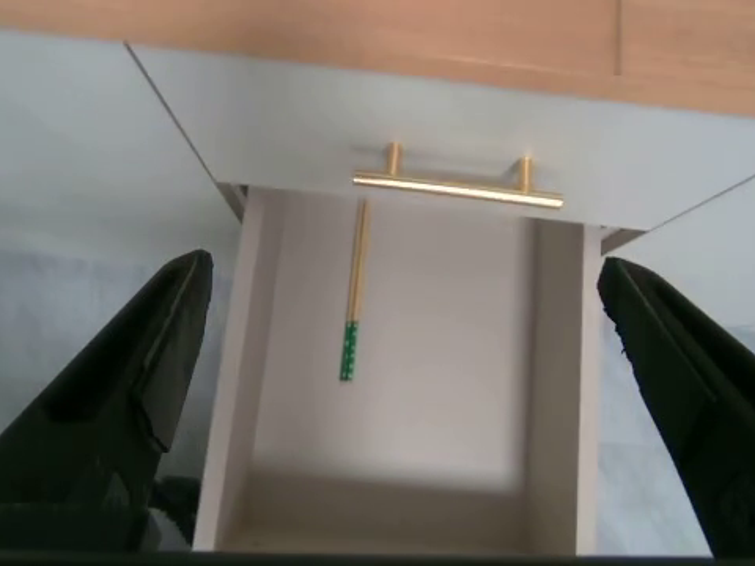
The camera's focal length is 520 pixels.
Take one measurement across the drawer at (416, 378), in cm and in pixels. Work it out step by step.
Real size: about 36.0 cm
Edges: (220, 368), (596, 389)
Size in pixels = sqrt((596 - 220)^2 + (389 - 368)^2) = 377 px
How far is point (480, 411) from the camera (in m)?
0.578
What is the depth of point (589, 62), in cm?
24.3
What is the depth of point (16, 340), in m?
0.936
